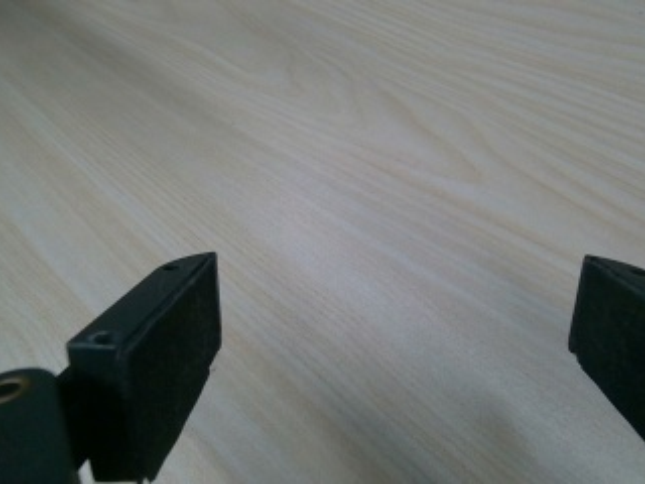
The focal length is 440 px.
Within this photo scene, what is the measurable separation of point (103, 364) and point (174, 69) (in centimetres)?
20.4

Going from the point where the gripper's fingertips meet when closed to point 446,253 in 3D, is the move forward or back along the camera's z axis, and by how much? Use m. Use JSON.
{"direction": "forward", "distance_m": 0.042}

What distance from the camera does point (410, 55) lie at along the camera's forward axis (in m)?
0.218

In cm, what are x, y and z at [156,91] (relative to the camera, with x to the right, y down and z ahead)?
(-8.2, -7.5, 22.2)

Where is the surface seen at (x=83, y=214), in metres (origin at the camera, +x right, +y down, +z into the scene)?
(-0.095, -0.011, 0.182)

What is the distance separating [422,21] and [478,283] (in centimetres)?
16.0

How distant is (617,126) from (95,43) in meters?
0.270

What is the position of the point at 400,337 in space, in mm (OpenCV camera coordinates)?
(25, 31, 139)

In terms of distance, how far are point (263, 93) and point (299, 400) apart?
14.5 cm

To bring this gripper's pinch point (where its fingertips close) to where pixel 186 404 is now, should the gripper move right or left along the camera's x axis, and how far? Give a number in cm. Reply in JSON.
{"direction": "left", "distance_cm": 4.1}

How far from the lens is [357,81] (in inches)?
8.30

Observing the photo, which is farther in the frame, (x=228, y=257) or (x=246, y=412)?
(x=228, y=257)

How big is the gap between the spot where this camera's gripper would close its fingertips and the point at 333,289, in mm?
43

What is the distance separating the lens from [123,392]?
0.207 ft

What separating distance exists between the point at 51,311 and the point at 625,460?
0.607 ft

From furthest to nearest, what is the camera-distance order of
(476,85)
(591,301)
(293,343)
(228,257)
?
(476,85)
(228,257)
(293,343)
(591,301)

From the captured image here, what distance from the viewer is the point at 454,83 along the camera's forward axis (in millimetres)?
203

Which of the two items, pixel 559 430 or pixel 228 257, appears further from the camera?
pixel 228 257

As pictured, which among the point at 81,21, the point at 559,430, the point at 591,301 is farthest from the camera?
the point at 81,21

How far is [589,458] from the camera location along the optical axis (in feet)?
0.371

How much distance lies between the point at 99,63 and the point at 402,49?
0.160 m

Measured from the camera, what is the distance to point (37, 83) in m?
0.236

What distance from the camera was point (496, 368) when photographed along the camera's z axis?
0.130m

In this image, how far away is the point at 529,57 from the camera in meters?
0.208

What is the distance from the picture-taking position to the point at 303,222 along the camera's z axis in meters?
0.168

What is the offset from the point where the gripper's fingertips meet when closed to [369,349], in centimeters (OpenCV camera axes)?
(-0.1, 2.8, 2.6)

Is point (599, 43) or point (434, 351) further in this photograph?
point (599, 43)
